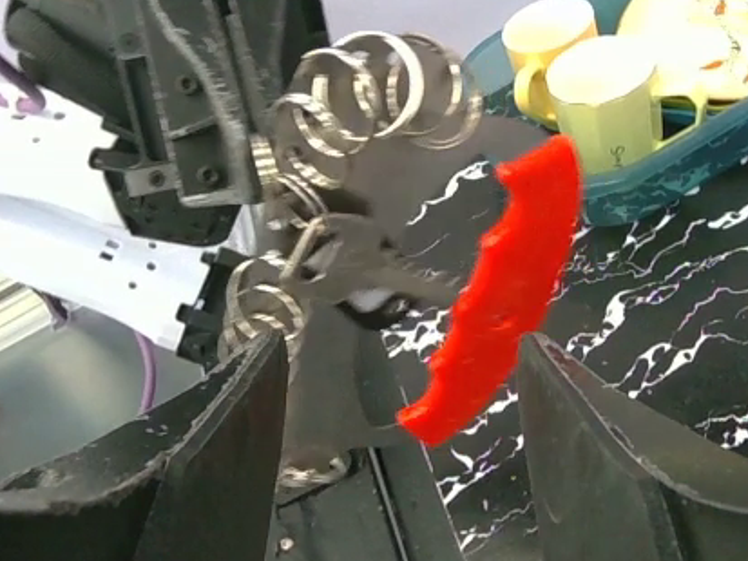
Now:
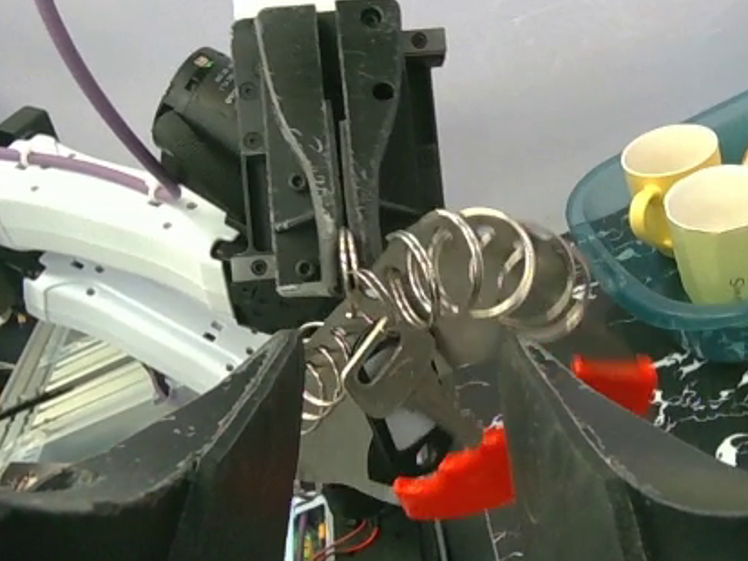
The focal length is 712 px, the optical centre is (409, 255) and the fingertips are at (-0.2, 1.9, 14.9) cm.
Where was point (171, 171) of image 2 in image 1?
[30, 74]
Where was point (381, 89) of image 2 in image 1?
out of view
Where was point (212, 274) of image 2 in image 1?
[94, 185]
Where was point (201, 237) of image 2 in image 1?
[78, 149]
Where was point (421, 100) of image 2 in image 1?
out of view
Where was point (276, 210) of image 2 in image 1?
[168, 117]
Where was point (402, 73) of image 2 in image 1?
out of view
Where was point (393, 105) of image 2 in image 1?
out of view
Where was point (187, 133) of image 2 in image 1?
[47, 31]
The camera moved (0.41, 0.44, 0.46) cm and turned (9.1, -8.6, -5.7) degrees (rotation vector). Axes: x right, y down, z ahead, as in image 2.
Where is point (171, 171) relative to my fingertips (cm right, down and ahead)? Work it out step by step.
Same point in image 1: (30, 74)
Lens distortion: too large to triangulate
Estimated depth ≈ 34.2 cm
Right of the camera = (x - centre x) · depth / focal length = (171 - 409) · 34.2 / 712 = -11.4 cm
Down from the camera = (y - centre y) · depth / focal length = (171 - 255) · 34.2 / 712 = -4.0 cm
From the fingertips = (right, down, depth) - fingertips = (-11.4, -4.0, 34.2) - (-0.2, 1.9, 14.9) = (-11.2, -5.9, 19.3) cm
Between the fingers? no
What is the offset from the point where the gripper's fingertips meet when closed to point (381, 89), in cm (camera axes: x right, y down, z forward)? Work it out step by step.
Same point in image 1: out of view, so can't triangulate
Estimated depth ≈ 23.0 cm
Right of the camera = (x - centre x) · depth / focal length = (381 - 409) · 23.0 / 712 = -0.9 cm
Down from the camera = (y - centre y) · depth / focal length = (89 - 255) · 23.0 / 712 = -5.4 cm
From the fingertips = (right, down, depth) - fingertips = (-0.9, -5.4, 23.0) - (-0.2, 1.9, 14.9) = (-0.7, -7.3, 8.1) cm
Between the fingers? no
